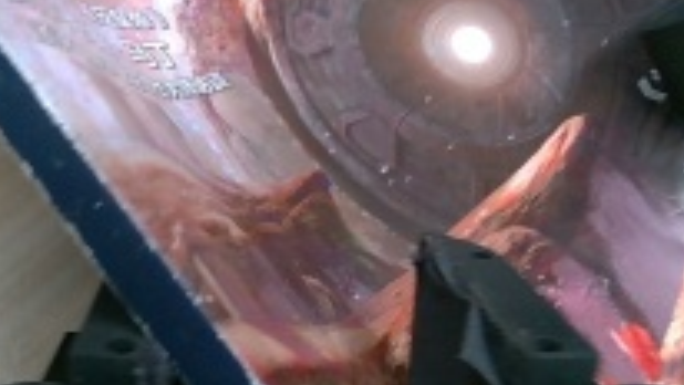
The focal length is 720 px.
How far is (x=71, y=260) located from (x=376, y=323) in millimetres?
52

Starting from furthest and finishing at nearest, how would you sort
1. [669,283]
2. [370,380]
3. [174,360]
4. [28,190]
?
[669,283] → [28,190] → [370,380] → [174,360]

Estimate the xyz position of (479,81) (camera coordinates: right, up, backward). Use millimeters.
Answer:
(26, 21, -145)

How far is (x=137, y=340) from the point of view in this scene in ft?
0.242

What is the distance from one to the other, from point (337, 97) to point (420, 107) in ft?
0.051

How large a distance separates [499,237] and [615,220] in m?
0.024

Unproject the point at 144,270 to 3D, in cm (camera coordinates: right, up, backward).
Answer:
(-2.1, -0.8, -7.4)

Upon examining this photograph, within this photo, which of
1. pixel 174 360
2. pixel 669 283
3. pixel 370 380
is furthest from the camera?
pixel 669 283

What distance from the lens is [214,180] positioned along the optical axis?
104 millimetres

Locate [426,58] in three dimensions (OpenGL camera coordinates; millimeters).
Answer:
(16, 25, -145)

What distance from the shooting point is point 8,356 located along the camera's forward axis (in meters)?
0.102

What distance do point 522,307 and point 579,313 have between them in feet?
0.187

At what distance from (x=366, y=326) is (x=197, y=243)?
0.088 ft

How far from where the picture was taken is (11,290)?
4.26 inches

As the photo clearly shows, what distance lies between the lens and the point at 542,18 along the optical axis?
6.31 inches

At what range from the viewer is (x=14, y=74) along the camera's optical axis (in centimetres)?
7.4

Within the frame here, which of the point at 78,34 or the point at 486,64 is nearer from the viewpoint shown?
the point at 78,34

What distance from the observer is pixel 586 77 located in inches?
6.15

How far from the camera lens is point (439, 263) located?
9.2cm

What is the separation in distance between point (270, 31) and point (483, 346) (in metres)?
0.081

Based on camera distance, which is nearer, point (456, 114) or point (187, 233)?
point (187, 233)

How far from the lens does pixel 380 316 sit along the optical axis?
0.104m

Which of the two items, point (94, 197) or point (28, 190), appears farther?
point (28, 190)
